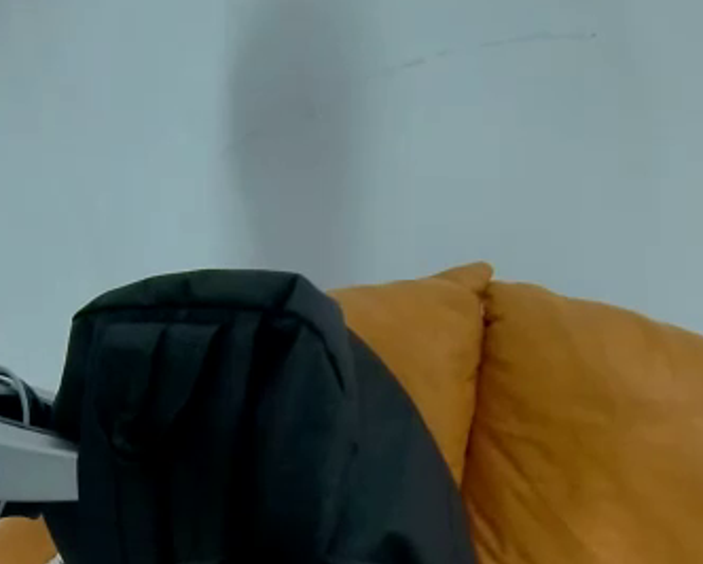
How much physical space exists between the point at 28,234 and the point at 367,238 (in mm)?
1126

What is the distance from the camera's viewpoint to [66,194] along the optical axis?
0.770 m

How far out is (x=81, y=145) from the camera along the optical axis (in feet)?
2.367

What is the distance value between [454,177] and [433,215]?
0.047 metres

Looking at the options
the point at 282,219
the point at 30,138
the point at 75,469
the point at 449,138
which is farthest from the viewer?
the point at 30,138

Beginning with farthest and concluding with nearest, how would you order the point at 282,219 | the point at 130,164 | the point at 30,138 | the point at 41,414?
the point at 30,138 > the point at 130,164 > the point at 282,219 > the point at 41,414

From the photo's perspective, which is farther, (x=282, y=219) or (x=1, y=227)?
(x=1, y=227)

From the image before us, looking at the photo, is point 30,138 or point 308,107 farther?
point 30,138

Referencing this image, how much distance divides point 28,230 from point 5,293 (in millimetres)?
230

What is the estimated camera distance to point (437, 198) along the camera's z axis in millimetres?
372

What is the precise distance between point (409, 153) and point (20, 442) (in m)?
0.414

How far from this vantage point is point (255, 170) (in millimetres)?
497

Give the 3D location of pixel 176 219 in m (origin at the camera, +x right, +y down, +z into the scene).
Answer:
(-0.350, -0.147, 0.618)

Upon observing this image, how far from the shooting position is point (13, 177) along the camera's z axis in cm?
74.7

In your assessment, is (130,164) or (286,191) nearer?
(286,191)

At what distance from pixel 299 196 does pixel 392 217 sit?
0.144m

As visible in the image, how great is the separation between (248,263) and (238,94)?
273 millimetres

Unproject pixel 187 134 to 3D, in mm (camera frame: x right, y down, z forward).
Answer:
(-279, -284, 541)

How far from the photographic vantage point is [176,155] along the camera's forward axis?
568 mm

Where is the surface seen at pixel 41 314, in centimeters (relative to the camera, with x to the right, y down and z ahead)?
(-103.0, 3.2, 77.9)

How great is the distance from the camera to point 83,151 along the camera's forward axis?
0.723 metres

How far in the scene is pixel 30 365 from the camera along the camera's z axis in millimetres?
726

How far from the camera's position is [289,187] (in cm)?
47.4
